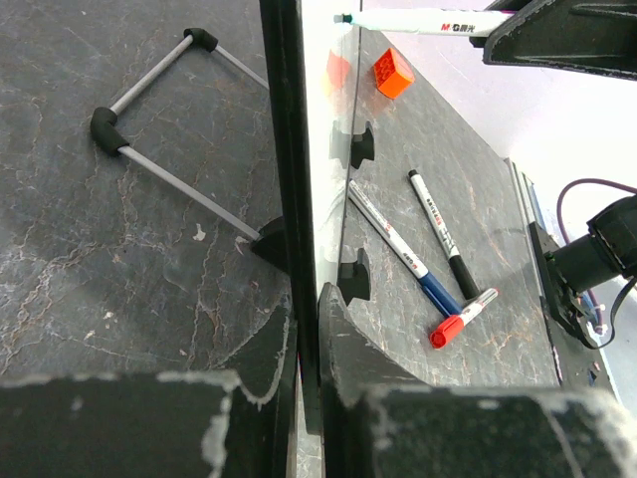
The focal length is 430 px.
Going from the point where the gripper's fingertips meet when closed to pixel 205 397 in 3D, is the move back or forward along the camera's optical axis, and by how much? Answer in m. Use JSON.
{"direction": "back", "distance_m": 0.115}

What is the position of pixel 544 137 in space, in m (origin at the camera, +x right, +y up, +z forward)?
(0.409, 0.182, 0.777)

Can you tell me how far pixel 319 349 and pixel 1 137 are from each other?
0.558 feet

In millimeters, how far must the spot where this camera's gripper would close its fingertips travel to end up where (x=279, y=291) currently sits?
89

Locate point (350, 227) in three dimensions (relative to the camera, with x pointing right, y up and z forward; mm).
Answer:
(24, 8, 316)

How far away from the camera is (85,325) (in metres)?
0.160

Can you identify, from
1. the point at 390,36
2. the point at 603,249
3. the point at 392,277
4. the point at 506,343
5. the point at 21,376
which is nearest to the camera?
the point at 21,376

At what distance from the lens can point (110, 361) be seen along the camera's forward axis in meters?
0.159

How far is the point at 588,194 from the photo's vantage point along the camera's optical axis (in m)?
0.820

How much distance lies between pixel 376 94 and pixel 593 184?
54.1 centimetres

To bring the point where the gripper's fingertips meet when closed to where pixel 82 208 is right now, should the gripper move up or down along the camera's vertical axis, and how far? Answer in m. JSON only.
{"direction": "up", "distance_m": 0.032}

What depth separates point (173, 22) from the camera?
30.9 cm

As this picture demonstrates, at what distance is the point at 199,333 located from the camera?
0.190m

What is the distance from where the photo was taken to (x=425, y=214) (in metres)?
0.416

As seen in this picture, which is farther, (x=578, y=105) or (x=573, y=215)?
(x=573, y=215)

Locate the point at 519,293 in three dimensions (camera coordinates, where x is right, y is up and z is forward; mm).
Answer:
(219, -59, 471)

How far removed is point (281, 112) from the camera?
71 mm

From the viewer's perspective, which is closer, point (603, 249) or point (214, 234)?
point (214, 234)

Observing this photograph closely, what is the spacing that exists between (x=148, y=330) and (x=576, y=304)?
21.20 inches

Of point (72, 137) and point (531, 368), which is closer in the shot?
point (72, 137)

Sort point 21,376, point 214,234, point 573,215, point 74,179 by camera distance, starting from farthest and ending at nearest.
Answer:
point 573,215 > point 214,234 > point 74,179 > point 21,376

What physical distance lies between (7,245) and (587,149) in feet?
2.874

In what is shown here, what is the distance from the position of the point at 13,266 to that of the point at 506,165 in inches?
29.88

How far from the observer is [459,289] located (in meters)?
0.380

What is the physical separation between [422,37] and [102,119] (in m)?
0.643

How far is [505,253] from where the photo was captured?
0.506 m

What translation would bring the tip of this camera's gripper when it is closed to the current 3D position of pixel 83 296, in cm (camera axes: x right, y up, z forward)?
(-8.8, -0.3, 1.6)
